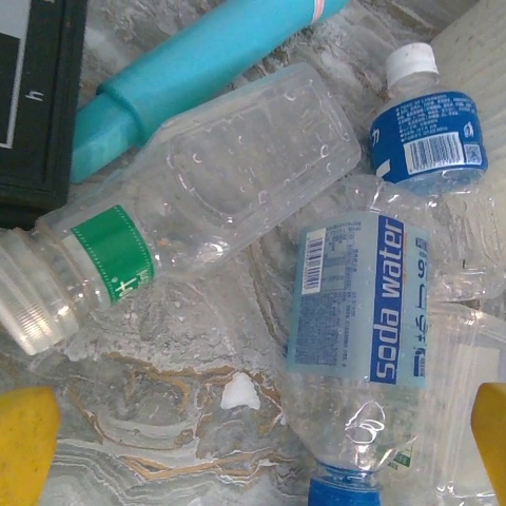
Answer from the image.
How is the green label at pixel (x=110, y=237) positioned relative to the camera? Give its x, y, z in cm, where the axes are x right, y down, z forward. (-4.9, -0.5, 13.7)
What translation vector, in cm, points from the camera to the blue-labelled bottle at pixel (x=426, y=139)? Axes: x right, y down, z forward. (9.5, -6.4, 23.1)
